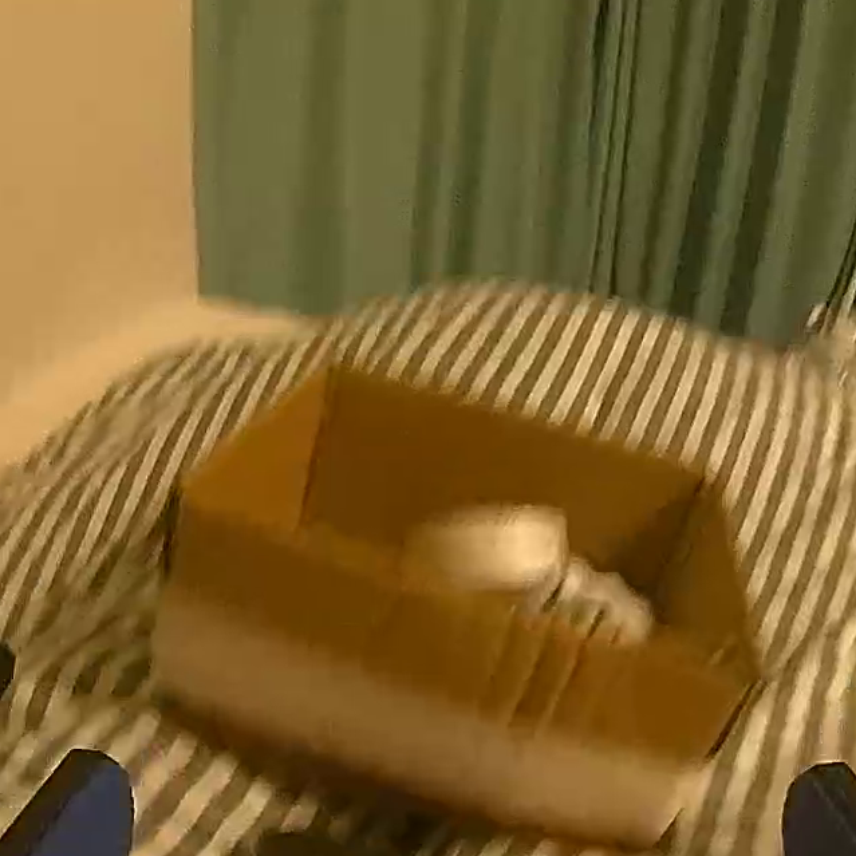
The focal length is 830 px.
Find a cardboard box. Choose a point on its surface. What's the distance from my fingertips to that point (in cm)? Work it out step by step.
Where the fingertips would meet: pixel (466, 753), depth ≈ 12.9 cm
Cardboard box: pixel (302, 630), depth ≈ 28.4 cm
Ahead = object depth - fingertip depth = 28.4 - 12.9 = 15.5 cm
Right of the fingertips ≈ -5.6 cm
Down from the fingertips ≈ 0.0 cm
Total distance = sqrt(ahead^2 + right^2 + down^2) = sqrt(15.5^2 + (-5.6)^2 + 0.0^2) = 16.5 cm
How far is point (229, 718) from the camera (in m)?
0.315
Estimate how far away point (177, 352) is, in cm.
76.0
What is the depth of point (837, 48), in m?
1.799
